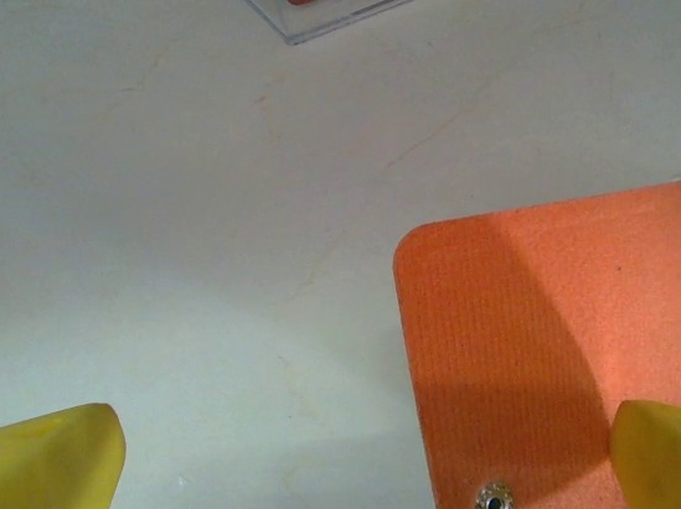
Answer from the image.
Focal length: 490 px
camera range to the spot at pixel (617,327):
89 mm
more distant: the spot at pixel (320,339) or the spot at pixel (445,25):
The spot at pixel (320,339)
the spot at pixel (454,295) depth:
85 mm
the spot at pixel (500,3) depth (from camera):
121 mm
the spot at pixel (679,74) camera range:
108 mm
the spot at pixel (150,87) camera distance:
163 mm
